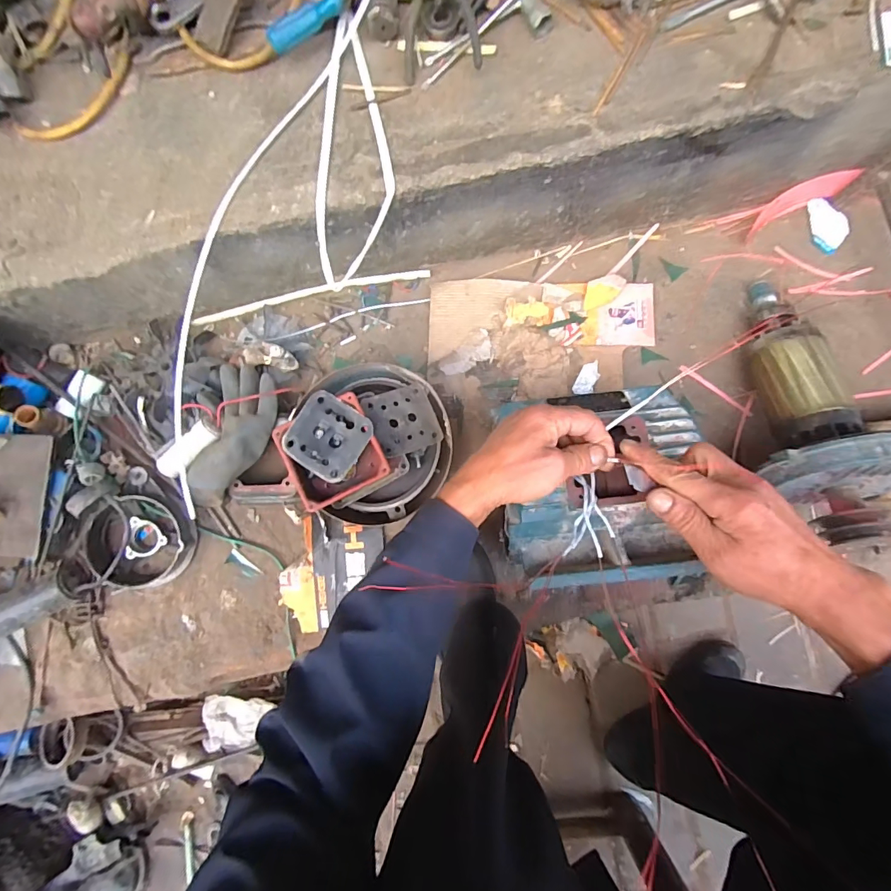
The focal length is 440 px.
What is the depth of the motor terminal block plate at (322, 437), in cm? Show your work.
Opposite edges: (348, 403), (306, 470)
Real size ≈ 9.0 cm
Apparent size = √((348 - 306)² + (470 - 403)²) = 79 px
Depth = focal length · real size / apparent size = 440 · 9.0 / 79 = 50.1 cm
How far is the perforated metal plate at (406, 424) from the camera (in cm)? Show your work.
Opposite edges: (389, 390), (418, 452)
Real size ≈ 8.2 cm
Apparent size = √((418 - 389)² + (452 - 390)²) = 68 px
Depth = focal length · real size / apparent size = 440 · 8.2 / 68 = 53.1 cm
